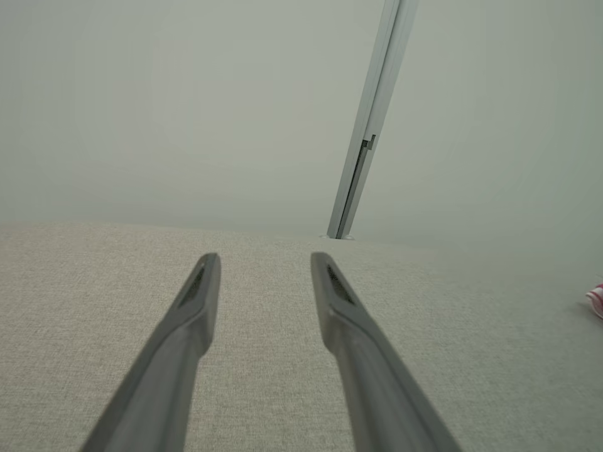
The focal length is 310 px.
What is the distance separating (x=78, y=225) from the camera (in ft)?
1.312

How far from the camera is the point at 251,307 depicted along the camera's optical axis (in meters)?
0.299

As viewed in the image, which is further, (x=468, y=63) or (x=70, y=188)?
(x=468, y=63)

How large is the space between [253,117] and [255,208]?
210 millimetres

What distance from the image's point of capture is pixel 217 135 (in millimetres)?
635

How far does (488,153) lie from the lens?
2.610ft

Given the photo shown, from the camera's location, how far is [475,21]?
0.654 meters

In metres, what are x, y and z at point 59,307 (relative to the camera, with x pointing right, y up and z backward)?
(-0.212, -0.073, -0.252)

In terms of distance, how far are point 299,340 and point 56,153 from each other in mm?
622

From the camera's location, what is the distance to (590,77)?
743 mm

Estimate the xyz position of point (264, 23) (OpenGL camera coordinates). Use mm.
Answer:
(-69, 379, -561)

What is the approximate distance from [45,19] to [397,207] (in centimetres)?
83.0

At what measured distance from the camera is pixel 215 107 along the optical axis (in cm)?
60.7

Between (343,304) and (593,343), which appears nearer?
(343,304)

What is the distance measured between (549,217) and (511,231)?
11.2 centimetres

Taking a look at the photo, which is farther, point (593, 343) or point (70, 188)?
point (70, 188)

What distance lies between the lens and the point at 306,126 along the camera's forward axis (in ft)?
2.206

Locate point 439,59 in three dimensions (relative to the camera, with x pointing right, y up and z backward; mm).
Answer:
(296, 359, -679)

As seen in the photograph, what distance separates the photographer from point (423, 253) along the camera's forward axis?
1.664ft

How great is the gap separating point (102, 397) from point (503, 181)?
0.942 meters

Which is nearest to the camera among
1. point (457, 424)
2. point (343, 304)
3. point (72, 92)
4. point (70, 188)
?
point (343, 304)

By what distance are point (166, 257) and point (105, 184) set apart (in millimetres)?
388

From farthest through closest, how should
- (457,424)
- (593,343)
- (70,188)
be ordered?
(70,188) > (593,343) > (457,424)
